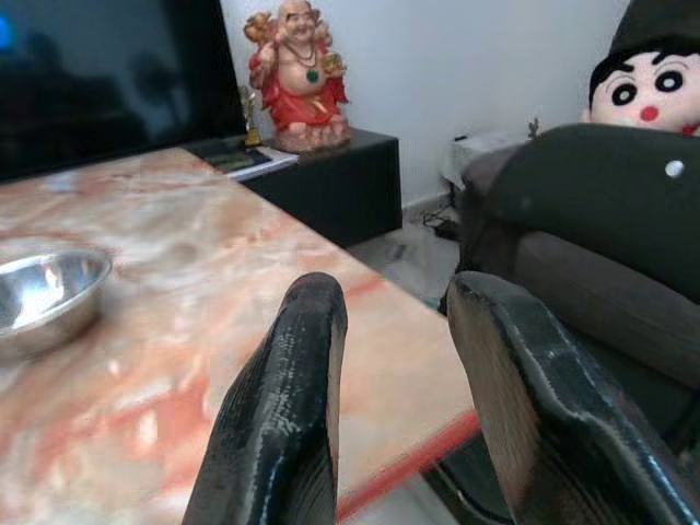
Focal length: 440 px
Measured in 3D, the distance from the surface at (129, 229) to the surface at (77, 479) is 14.1 inches.
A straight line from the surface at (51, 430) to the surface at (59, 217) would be 17.6 inches long.
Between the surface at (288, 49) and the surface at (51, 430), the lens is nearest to the surface at (51, 430).
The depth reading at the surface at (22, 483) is 8.7 inches.
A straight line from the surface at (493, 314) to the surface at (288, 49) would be 59.0 inches long.
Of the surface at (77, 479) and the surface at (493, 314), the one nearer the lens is the surface at (493, 314).
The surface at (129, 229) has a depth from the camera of 20.5 inches.
